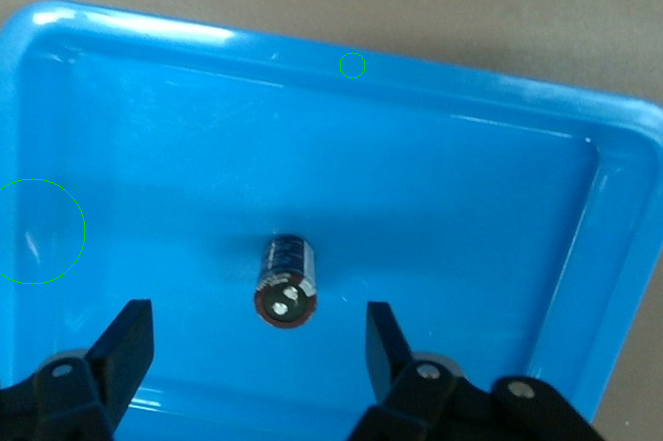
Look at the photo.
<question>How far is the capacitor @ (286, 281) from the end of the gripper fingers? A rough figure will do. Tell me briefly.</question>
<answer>5cm away.</answer>
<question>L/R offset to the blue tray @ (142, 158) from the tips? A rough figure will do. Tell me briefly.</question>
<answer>7cm to the left, more or less.</answer>
